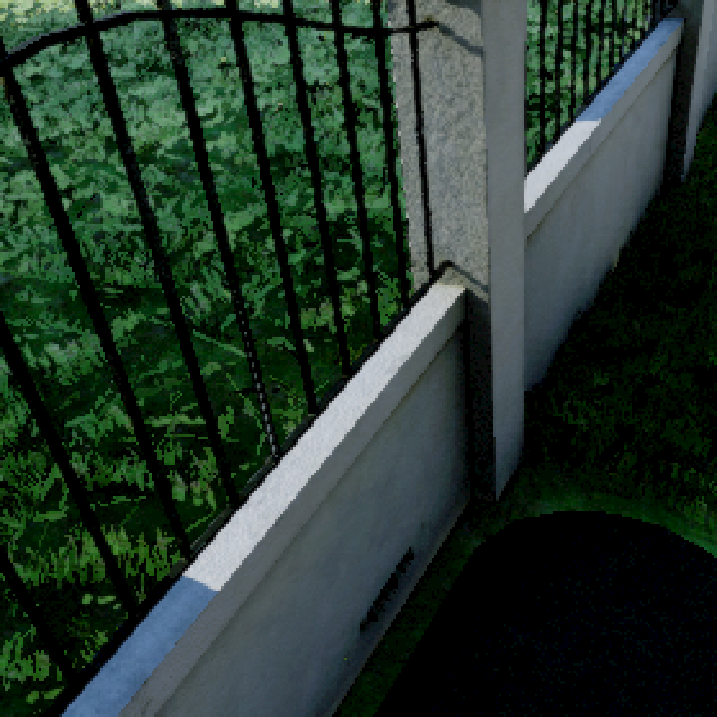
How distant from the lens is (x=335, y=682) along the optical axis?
3125 millimetres

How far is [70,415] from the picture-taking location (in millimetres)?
5007

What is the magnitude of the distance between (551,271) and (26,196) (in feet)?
16.6

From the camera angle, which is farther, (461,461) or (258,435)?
(258,435)

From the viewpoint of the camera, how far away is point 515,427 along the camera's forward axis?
4081mm

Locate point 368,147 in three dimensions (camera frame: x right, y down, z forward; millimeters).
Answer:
(62, -1752, 7100)

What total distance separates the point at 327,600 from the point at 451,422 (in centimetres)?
107

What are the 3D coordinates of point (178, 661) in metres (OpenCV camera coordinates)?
(-0.49, 0.83, 2.15)

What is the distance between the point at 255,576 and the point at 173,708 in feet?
1.42

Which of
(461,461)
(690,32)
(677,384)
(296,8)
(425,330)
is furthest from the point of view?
(296,8)

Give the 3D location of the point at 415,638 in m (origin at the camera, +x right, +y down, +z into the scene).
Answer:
(0.23, 1.20, 3.45)

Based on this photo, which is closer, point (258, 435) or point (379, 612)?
point (379, 612)

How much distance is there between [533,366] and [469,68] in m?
2.05

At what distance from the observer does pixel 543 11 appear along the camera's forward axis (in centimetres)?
375

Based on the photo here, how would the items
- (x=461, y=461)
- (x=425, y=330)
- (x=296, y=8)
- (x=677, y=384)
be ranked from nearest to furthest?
(x=425, y=330), (x=461, y=461), (x=677, y=384), (x=296, y=8)

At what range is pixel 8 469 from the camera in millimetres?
4235

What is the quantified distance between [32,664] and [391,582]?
5.28 ft

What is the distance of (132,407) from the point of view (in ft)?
6.28

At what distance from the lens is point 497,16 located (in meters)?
2.89

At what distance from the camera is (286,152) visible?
26.5 feet

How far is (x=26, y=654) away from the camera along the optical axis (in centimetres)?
348

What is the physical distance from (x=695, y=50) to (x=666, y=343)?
2424 mm

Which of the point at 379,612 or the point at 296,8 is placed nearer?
the point at 379,612
